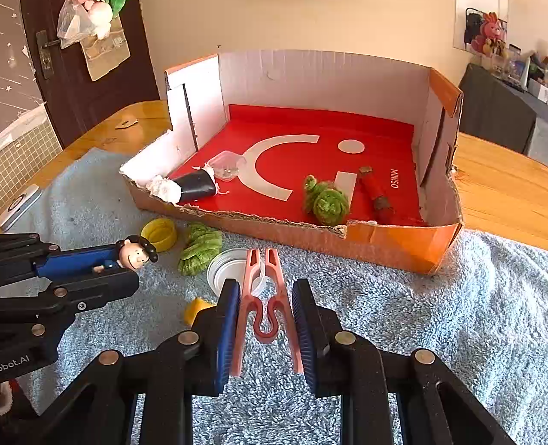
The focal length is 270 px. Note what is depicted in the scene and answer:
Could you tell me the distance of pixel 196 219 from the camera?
196 mm

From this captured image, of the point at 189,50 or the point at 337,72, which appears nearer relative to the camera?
the point at 337,72

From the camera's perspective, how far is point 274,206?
0.737ft

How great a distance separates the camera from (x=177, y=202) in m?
0.210

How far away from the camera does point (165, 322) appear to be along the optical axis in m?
0.159

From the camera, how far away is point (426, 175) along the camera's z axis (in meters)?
0.233

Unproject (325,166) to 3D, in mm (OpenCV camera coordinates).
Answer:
(54, -58, 270)

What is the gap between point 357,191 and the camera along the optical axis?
23.5cm

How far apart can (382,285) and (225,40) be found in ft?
4.812

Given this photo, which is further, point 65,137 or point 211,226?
point 65,137

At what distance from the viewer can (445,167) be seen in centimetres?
17.8

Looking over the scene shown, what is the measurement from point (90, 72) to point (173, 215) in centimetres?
136.6

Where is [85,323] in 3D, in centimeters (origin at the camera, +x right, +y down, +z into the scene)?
(-14.3, 7.8, 15.4)

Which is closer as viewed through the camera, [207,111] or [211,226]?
[211,226]

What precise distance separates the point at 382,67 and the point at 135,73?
5.276ft

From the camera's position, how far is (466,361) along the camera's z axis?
116 mm

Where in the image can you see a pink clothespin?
[264,302]

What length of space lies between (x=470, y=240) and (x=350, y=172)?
0.448 feet

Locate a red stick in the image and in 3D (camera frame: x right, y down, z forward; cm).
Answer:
[378,195], at (8.6, -2.2, 20.6)
